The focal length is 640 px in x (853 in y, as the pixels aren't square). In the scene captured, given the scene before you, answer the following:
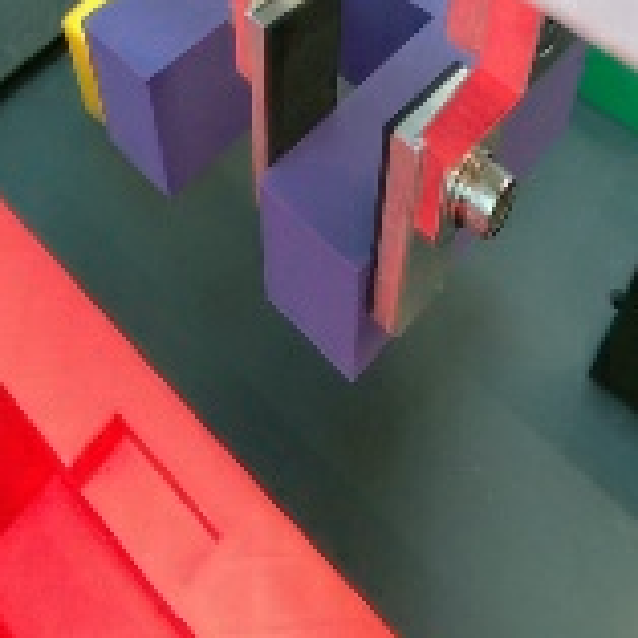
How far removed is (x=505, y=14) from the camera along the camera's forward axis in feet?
0.331

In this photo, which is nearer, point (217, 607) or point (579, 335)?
point (217, 607)

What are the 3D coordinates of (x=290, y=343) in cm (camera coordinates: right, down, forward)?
(-1.1, 0.7, 24.4)

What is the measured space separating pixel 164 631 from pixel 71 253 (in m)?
0.134

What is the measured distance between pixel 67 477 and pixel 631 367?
186 millimetres

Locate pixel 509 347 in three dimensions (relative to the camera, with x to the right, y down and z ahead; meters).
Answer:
(0.072, 0.008, 0.242)

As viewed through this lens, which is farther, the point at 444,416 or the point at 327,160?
the point at 444,416

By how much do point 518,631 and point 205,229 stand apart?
16.8 centimetres

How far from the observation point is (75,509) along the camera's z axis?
8.06 inches

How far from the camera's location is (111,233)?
0.890ft

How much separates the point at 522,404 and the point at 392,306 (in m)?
0.114

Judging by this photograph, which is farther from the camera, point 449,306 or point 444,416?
point 449,306

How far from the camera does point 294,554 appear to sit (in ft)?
0.497

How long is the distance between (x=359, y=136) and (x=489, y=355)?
108 millimetres

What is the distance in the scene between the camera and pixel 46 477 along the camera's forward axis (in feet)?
0.678

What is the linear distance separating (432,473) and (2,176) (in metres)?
0.216

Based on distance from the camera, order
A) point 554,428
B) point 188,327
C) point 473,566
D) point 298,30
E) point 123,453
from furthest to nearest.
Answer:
point 188,327 → point 554,428 → point 473,566 → point 123,453 → point 298,30

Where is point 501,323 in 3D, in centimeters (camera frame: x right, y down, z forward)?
(7.0, 0.1, 24.7)

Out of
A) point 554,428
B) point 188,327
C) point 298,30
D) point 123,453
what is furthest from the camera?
point 188,327

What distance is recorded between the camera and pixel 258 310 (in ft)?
0.824

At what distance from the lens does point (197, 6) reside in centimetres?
18.7

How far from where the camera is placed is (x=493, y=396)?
232 millimetres

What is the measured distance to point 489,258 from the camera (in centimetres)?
26.1
